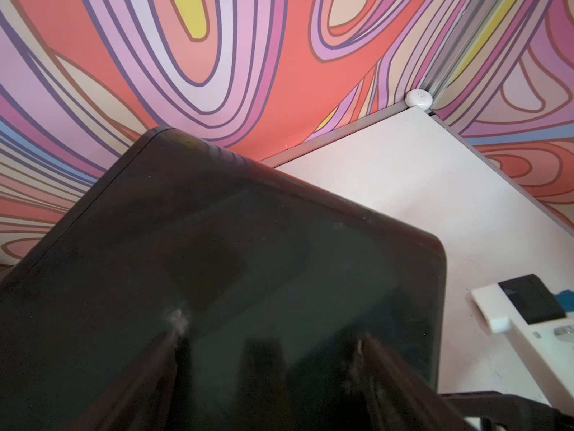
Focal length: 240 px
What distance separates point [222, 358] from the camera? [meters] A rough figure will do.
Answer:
That's 0.09 m.
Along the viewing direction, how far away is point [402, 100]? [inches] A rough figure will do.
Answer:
Around 21 in.
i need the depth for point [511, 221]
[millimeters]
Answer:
Close to 382 mm.
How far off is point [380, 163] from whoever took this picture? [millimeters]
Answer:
I'd estimate 413 mm.
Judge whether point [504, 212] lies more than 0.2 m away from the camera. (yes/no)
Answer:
yes
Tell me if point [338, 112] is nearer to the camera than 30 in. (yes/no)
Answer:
yes
